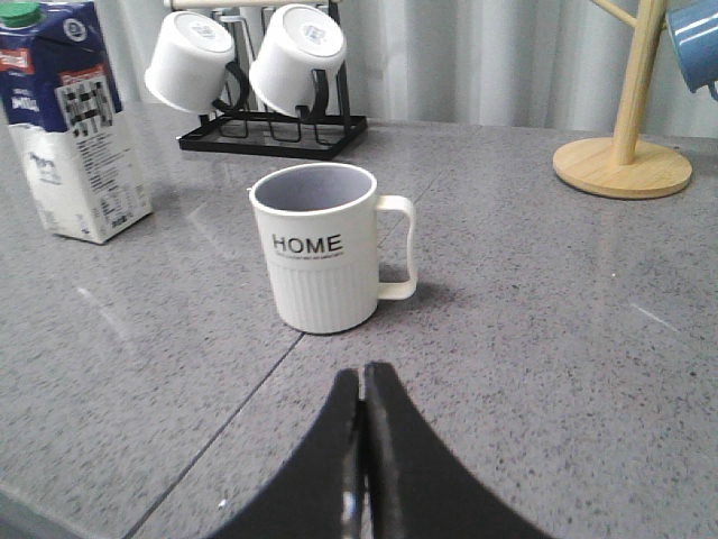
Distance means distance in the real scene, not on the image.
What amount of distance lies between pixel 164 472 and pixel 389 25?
641 millimetres

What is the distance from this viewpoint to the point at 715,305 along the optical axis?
1.231 ft

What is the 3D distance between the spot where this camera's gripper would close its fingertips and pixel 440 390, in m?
0.221

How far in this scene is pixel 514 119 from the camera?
2.428 ft

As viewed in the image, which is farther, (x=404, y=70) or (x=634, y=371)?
(x=404, y=70)

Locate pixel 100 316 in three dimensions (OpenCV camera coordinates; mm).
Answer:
(-193, 45, 421)

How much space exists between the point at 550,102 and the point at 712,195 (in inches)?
10.91

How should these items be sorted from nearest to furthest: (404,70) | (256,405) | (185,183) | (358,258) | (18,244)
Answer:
(256,405) < (358,258) < (18,244) < (185,183) < (404,70)

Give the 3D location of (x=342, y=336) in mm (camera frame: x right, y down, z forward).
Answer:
(-9, 54, 377)

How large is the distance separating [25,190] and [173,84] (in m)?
0.215

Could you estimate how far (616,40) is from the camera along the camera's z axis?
0.641 meters

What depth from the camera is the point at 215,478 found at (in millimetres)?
287

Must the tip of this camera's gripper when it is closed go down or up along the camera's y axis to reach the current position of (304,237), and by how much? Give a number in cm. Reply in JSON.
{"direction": "up", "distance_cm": 4.3}

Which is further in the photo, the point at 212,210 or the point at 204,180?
the point at 204,180

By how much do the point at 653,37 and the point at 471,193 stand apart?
203mm

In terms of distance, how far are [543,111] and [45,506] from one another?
0.695 m

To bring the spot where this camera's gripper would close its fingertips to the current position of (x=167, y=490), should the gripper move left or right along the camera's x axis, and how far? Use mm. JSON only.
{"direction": "left", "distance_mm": 99}

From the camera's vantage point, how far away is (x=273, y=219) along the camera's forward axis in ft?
1.088

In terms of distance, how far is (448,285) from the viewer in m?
0.421

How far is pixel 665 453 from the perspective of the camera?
280 millimetres

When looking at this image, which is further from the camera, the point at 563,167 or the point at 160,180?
the point at 160,180

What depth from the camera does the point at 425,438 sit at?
0.084 meters

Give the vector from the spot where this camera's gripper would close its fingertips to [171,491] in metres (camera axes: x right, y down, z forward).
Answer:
(-0.097, 0.087, 0.166)

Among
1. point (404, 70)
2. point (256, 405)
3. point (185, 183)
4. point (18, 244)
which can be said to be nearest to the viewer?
point (256, 405)

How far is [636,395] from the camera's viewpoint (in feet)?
1.028

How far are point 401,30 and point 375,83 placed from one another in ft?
0.292

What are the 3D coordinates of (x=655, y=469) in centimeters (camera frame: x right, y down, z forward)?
(14.6, 10.4, 27.2)
